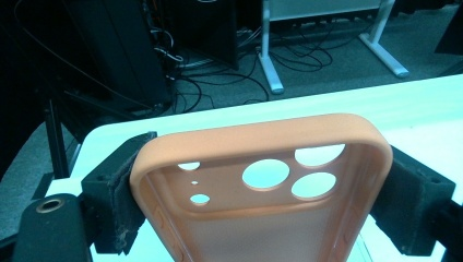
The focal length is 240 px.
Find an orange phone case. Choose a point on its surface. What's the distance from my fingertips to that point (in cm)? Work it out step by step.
Where the fingertips would meet: pixel (251, 146), depth: about 11.4 cm
Orange phone case: pixel (254, 223), depth: about 9.2 cm
Forward = object depth - fingertip depth = 9.2 - 11.4 = -2.2 cm
Right of the fingertips: about 0.0 cm
Down from the fingertips: about 2.8 cm
Total distance = sqrt(forward^2 + right^2 + down^2) = sqrt((-2.2)^2 + 0.0^2 + 2.8^2) = 3.6 cm
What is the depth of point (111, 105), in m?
1.212
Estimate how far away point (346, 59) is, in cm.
153.2
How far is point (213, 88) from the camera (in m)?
1.447
